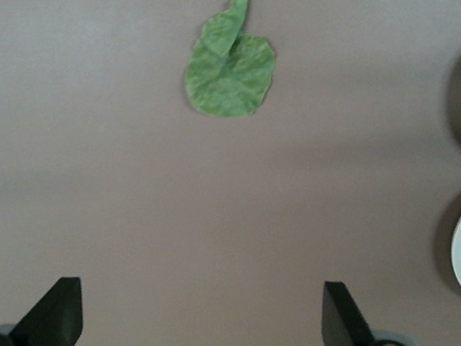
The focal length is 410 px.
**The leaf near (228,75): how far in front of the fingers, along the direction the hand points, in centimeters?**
35.3 cm

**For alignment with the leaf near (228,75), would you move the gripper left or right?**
right

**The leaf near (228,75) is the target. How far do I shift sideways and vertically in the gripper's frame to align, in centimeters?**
1.0 cm right, then 11.9 cm up

